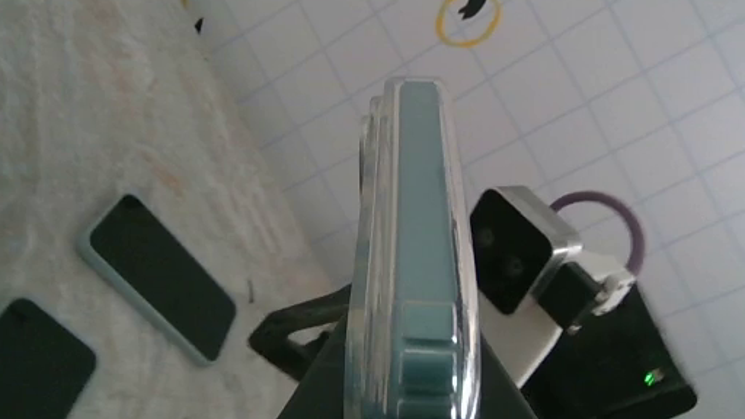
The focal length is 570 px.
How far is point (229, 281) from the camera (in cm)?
54.0
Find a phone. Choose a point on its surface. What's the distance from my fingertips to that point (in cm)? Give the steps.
Where the fingertips would meet: at (405, 340), depth ≈ 9.6 cm
Phone: at (128, 246), depth ≈ 43.9 cm
Forward = object depth − fingertip depth = 43.9 − 9.6 = 34.3 cm
Right of the fingertips ≈ -20.9 cm
Down from the fingertips ≈ 4.6 cm
Straight-line distance = √(forward² + right² + down²) = √(34.3² + (-20.9)² + 4.6²) = 40.4 cm
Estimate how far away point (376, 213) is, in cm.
8.0
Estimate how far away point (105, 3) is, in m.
0.573
